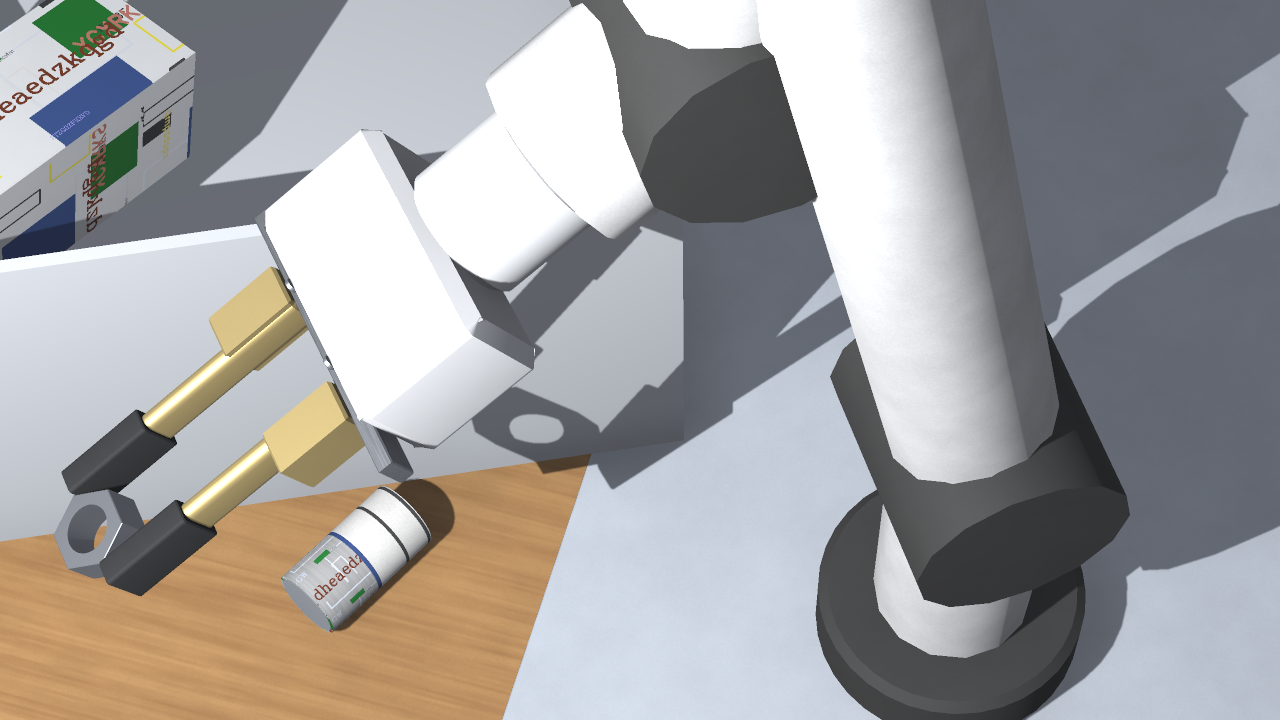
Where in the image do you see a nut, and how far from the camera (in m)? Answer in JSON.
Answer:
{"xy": [86, 525], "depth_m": 0.975}

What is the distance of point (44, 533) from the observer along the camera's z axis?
1.306 metres

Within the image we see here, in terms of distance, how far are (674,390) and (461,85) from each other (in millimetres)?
227

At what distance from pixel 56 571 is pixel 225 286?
214 millimetres

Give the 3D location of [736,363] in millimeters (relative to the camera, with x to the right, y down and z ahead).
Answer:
(45, 2, 1346)

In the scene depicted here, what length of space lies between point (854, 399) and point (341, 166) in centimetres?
27.7

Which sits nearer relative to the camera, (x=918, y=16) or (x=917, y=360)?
(x=918, y=16)

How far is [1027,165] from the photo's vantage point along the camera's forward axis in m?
1.397

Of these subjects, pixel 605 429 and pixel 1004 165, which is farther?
pixel 605 429

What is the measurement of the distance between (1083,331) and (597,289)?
0.271 meters

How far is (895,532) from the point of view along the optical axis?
44.64 inches

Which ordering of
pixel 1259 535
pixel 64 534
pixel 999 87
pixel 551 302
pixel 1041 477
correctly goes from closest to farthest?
pixel 999 87 < pixel 64 534 < pixel 1041 477 < pixel 551 302 < pixel 1259 535

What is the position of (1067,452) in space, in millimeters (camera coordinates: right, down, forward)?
(161, 35, 1092)

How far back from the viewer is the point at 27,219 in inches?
48.67

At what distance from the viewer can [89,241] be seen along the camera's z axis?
138.1cm

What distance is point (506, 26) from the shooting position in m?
1.440

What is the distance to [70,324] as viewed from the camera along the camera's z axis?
115.8 centimetres

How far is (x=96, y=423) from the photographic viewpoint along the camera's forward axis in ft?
4.031
